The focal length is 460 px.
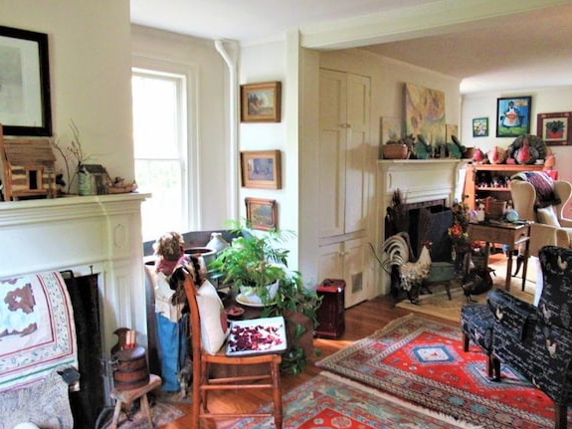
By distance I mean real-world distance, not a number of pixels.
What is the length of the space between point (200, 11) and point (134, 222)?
1.50 m

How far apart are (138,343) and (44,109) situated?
4.70 feet

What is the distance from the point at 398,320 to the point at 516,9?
2593 millimetres

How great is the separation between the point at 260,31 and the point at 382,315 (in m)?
2.67

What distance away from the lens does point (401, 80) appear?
4.81 meters

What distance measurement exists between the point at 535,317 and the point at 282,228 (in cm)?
199

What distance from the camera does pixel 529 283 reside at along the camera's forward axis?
203 inches

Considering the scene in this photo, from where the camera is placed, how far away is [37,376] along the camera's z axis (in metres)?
2.20

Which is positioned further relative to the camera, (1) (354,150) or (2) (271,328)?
(1) (354,150)

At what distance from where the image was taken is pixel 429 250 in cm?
454

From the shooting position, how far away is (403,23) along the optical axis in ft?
9.96

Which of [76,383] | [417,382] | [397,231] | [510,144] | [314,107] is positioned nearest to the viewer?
[76,383]

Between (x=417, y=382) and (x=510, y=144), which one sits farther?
(x=510, y=144)

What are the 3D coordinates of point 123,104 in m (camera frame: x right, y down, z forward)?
(-0.96, -0.65, 2.73)

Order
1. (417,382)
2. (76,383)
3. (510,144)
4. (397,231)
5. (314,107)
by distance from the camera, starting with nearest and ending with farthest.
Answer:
(76,383) < (417,382) < (314,107) < (397,231) < (510,144)

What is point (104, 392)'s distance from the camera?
105 inches

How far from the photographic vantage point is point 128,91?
9.04ft

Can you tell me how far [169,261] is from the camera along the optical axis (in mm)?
2930

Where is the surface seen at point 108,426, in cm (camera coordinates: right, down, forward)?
(-96, 115, 252)

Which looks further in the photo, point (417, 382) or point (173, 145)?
point (173, 145)

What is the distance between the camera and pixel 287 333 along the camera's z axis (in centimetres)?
316

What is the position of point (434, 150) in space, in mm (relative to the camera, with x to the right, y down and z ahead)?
(1718, -738, 5257)

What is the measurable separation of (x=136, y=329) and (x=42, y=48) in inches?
65.1
